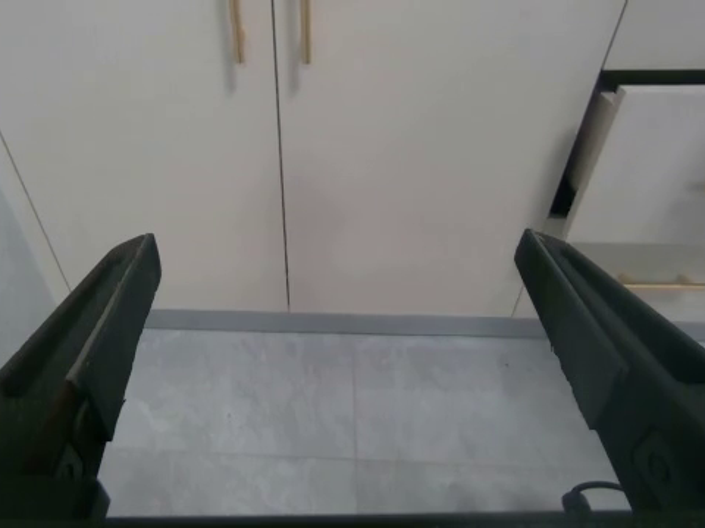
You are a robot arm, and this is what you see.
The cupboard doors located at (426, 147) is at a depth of 67 cm.
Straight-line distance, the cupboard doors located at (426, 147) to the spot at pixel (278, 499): 56 cm.
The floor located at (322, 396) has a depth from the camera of 86 cm.
